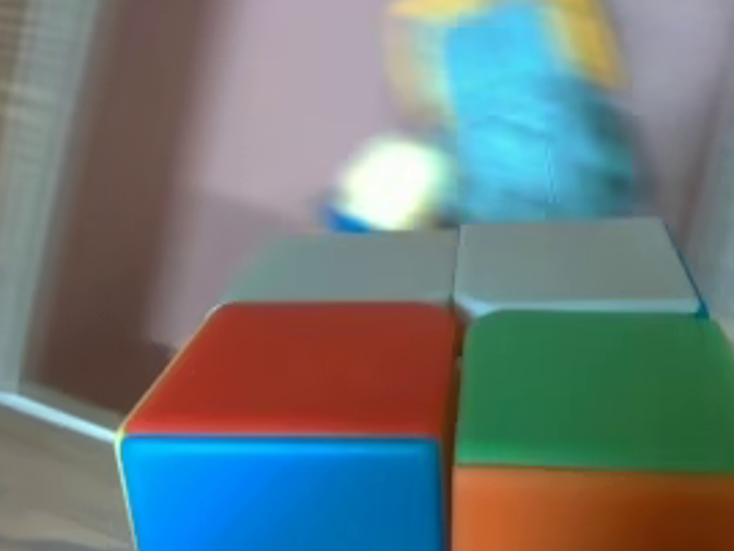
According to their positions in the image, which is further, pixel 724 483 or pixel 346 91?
pixel 346 91

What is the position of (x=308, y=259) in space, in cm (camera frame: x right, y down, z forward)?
(-0.6, -0.2, 10.0)

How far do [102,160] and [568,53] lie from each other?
0.491ft

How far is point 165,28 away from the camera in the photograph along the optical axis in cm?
30.4

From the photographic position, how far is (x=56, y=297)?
0.28 metres

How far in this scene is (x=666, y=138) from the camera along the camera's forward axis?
0.30m

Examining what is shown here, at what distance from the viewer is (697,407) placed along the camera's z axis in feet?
0.22

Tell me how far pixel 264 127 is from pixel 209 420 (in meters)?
0.28

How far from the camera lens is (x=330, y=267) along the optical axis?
0.10m

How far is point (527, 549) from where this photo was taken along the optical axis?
66 millimetres

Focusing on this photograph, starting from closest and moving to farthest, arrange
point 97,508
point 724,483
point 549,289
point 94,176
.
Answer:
point 724,483 < point 549,289 < point 94,176 < point 97,508

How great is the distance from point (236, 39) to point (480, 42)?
124 millimetres

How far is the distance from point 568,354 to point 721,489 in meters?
0.02

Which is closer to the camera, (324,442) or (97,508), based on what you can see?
(324,442)

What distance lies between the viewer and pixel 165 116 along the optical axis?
32.0cm

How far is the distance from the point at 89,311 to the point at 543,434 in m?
0.26

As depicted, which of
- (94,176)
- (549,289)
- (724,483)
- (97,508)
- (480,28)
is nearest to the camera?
(724,483)

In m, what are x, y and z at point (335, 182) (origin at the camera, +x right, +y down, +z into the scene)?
(-0.011, -0.035, 0.331)

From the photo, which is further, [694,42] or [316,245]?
[694,42]

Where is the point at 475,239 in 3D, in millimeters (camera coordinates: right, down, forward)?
(13, -4, 101)

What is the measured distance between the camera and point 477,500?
6.5 cm

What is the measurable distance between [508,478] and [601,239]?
4.3cm

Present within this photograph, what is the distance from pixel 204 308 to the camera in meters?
0.35
